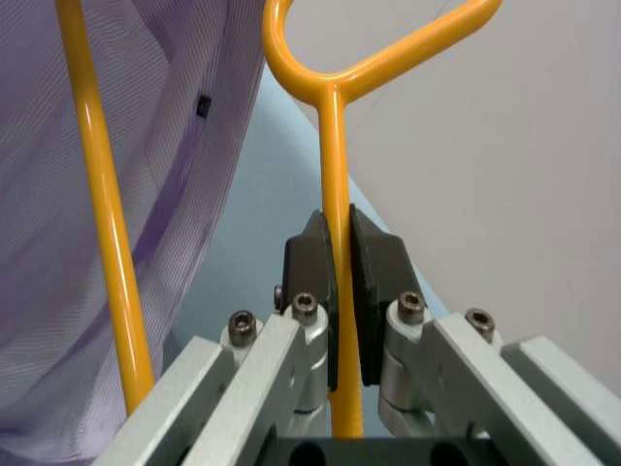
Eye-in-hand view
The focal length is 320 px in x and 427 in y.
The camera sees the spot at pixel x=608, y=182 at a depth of 470 millimeters.
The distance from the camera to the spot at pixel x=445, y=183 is 557 millimeters.
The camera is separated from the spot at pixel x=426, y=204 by 571 millimeters.
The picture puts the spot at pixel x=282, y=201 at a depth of 551 millimeters.
